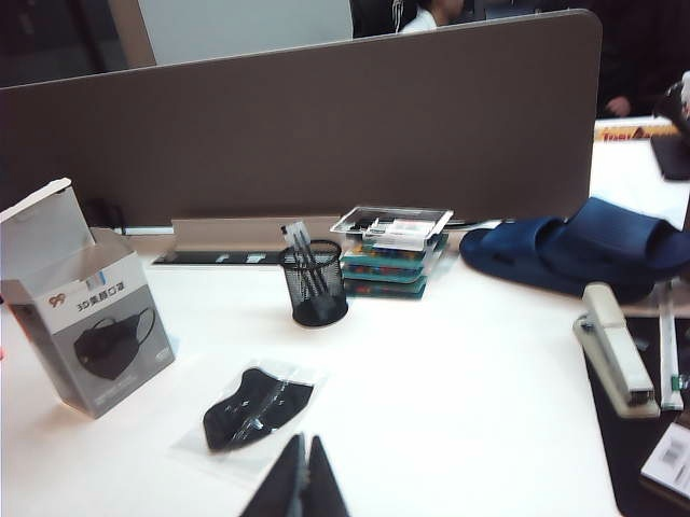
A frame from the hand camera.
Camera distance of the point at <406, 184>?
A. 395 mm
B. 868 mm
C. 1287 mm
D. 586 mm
B. 868 mm
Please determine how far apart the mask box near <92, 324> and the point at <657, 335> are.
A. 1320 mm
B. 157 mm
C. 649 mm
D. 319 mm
C. 649 mm
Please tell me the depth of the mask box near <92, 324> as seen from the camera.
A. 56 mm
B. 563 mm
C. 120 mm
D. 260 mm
B. 563 mm
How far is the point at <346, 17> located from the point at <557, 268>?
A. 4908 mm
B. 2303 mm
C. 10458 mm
B. 2303 mm
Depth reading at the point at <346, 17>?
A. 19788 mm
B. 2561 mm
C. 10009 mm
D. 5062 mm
B. 2561 mm
